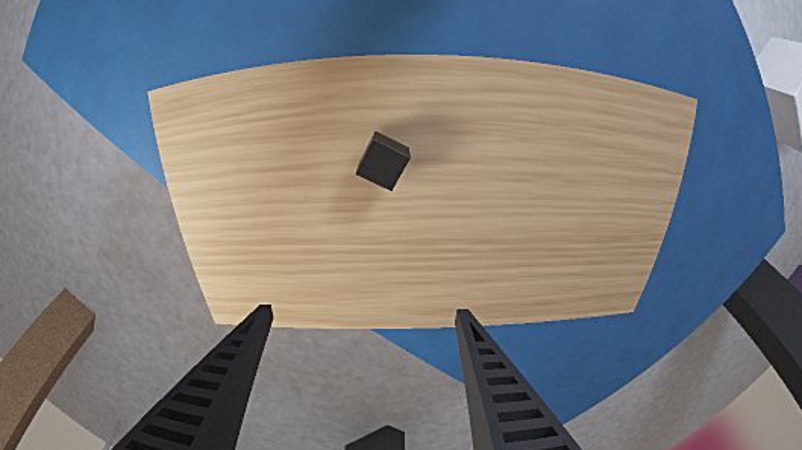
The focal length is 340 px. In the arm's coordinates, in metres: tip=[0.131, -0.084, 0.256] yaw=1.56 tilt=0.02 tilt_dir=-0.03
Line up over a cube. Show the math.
Cube: pixel (384, 161)
Where the gripper would land: (377, 174)
Error right in the image ≈ 0.006 m
Error up in the image ≈ 0.011 m
Image right, in the arm's axes = (cos(yaw), sin(yaw)) = (cos(1.56), sin(1.56)) = (0.011, 1.000)
Image up, in the arm's axes = (-sin(yaw), cos(yaw)) = (-1.000, 0.011)
Move = error right * image right + error up * image up = 0.006 * (0.011, 1.000) + 0.011 * (-1.000, 0.011) = (-0.011, 0.006) m
New position = tip + move = (0.131, -0.084) + (-0.011, 0.006) = (0.120, -0.078) m
Distance to move = sqrt((-0.011)^2 + 0.006^2) = 0.013 m
Lined up before moving (within 0.02 m)? 0.013 < 0.02, so yes
